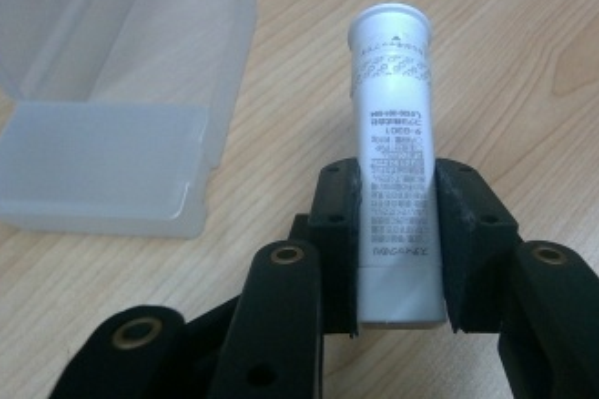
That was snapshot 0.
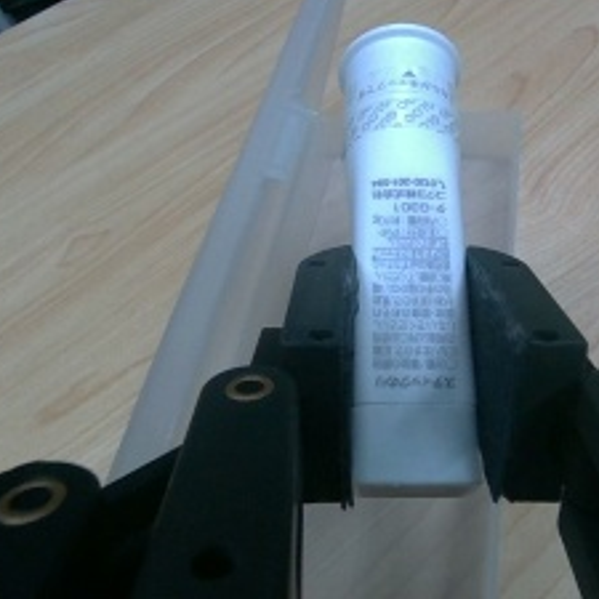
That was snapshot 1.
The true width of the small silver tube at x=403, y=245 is 18 mm.
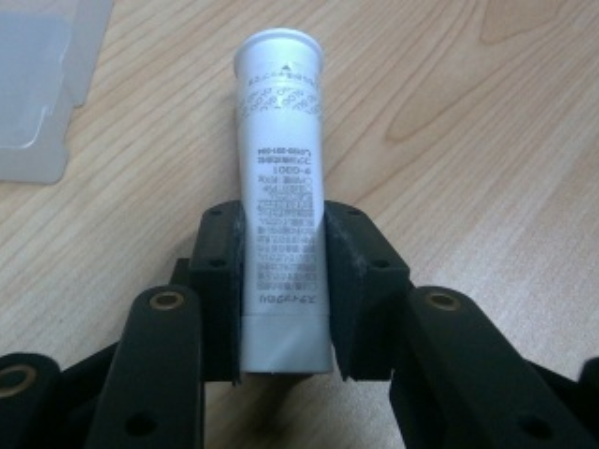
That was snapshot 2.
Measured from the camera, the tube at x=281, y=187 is 93 mm away.
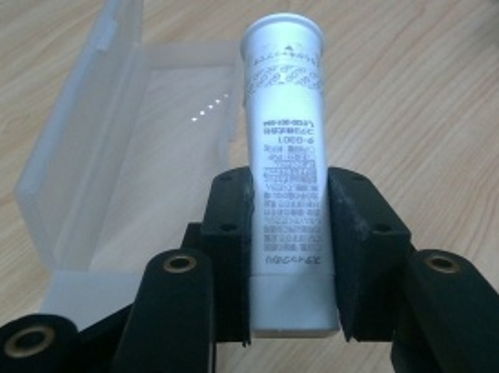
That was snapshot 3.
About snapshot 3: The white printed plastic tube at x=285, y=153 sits 101 mm from the camera.
